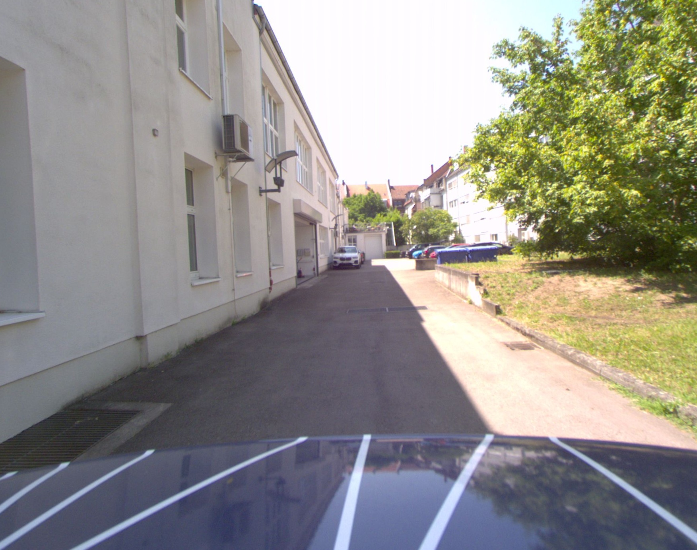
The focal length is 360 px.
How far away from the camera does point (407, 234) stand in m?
56.2

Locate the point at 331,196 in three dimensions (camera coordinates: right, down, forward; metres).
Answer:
(-1.45, -7.00, 32.02)

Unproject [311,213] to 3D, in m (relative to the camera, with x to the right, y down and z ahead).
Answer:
(-1.74, -3.01, 17.64)

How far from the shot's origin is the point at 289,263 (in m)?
14.3

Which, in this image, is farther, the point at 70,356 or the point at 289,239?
the point at 289,239

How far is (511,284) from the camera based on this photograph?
875 centimetres

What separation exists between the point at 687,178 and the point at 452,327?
546 cm

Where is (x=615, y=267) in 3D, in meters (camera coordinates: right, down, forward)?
(6.84, -0.20, 8.89)

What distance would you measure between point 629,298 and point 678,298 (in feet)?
2.44

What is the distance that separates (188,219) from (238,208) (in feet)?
7.90

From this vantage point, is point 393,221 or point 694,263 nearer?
point 694,263

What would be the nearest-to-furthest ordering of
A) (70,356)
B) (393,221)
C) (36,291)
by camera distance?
(36,291)
(70,356)
(393,221)

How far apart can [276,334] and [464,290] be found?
5293 mm

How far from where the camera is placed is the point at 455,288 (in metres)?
11.2

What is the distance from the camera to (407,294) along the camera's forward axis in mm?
12673

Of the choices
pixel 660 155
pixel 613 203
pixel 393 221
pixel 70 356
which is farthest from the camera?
pixel 393 221

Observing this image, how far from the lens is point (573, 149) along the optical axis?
6951 mm

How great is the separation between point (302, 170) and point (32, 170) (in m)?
16.1

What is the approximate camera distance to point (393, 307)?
1031 centimetres

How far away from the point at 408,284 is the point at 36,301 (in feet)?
43.0

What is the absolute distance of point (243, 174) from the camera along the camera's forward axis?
9.12 m

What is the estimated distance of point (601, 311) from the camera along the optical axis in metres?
6.53

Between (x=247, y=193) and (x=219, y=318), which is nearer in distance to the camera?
(x=219, y=318)
